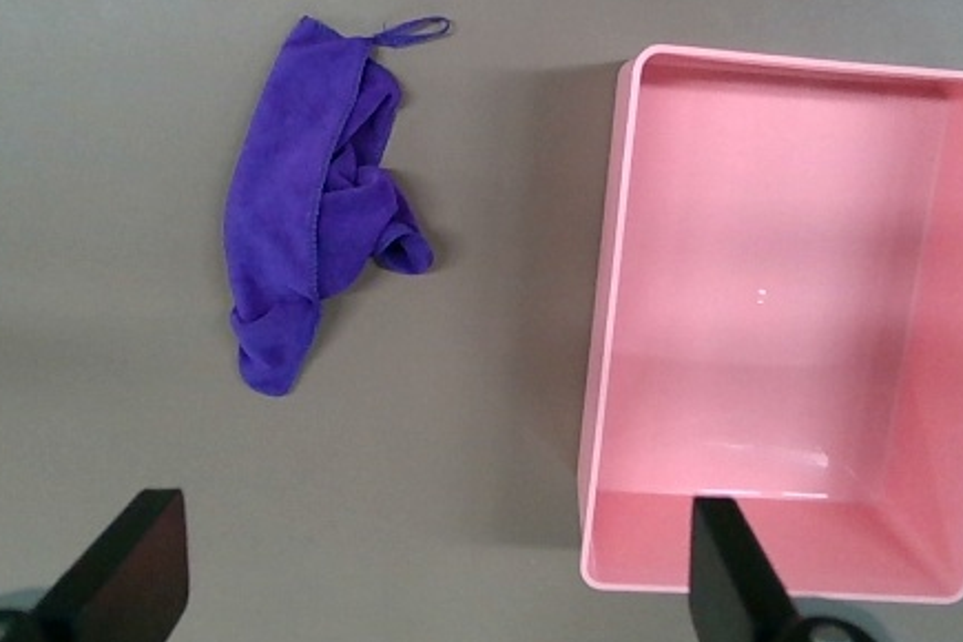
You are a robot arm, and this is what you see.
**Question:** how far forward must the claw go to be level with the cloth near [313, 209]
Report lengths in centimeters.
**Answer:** ~36.1 centimeters

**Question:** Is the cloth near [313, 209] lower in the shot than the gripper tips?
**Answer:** No

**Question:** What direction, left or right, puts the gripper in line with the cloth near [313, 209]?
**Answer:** Left

